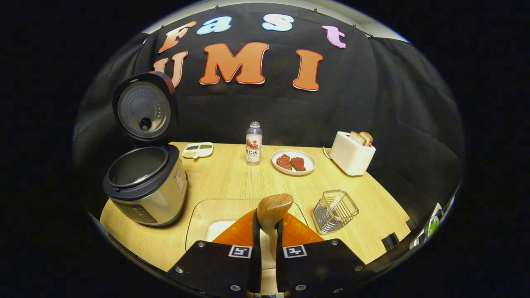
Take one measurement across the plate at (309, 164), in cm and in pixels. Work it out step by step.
Physical size: about 21.1 cm
Opposite edges: (271, 158), (315, 166)
Size in pixels = sqrt((315 - 271)^2 + (166 - 158)^2) = 45 px
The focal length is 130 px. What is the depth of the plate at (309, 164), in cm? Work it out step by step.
Distance = focal length * physical size / size in pixels = 130 * 21.1 / 45 = 61.0 cm
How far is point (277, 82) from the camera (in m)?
0.637
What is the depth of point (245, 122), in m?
0.744
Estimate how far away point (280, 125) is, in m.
0.768
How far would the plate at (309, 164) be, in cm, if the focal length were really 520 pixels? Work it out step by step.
Distance = focal length * physical size / size in pixels = 520 * 21.1 / 45 = 243.8 cm
